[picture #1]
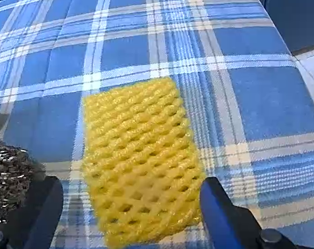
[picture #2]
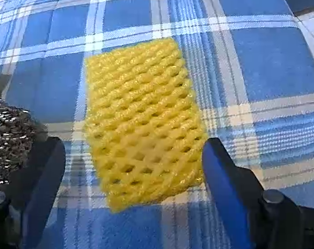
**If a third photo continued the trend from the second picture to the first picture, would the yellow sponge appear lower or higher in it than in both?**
Lower.

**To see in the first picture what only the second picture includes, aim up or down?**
Down.

